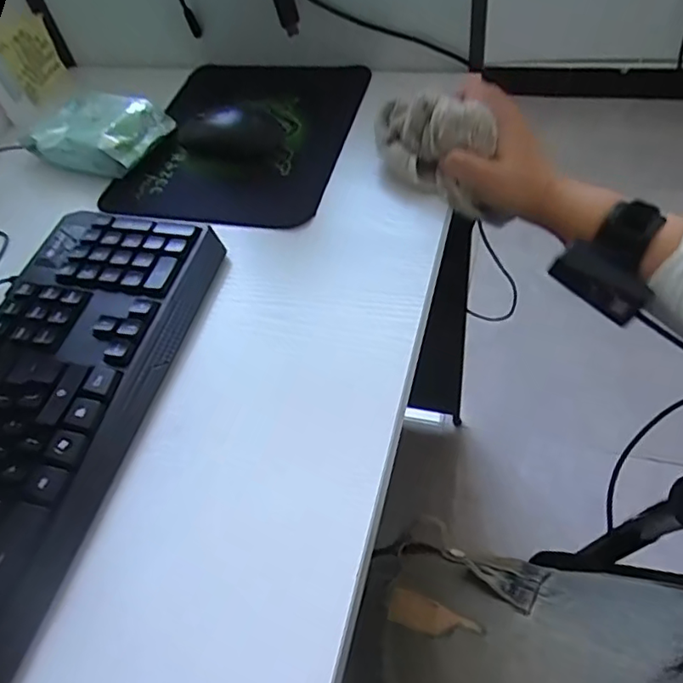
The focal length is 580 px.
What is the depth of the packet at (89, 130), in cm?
55.5
